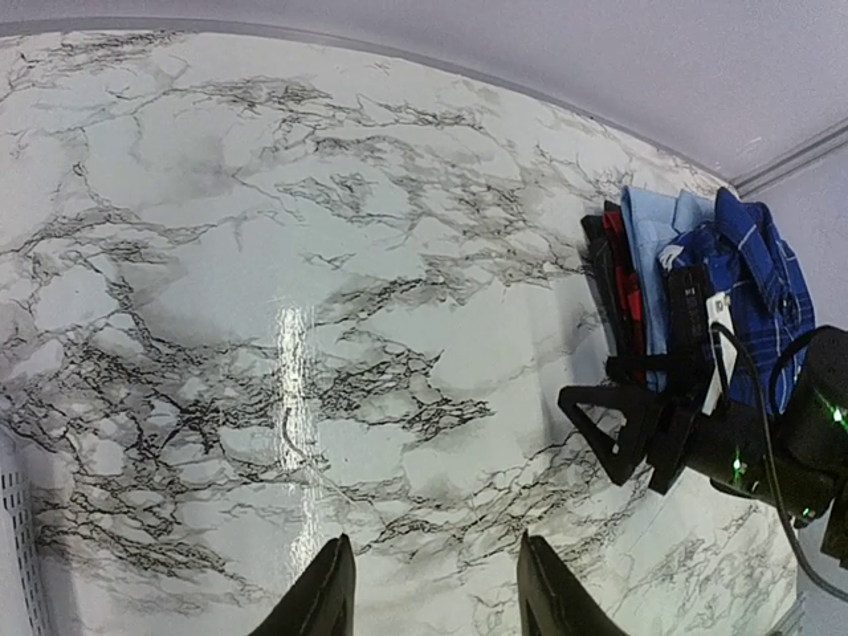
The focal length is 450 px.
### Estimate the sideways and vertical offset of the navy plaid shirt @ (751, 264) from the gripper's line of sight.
27.3 cm to the right and 0.5 cm up

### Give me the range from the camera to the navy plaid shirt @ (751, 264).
31.5 cm

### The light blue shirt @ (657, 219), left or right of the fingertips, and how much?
20.4 cm to the right

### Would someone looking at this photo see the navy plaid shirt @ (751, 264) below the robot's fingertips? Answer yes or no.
No

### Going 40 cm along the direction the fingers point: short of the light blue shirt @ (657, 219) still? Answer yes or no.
No

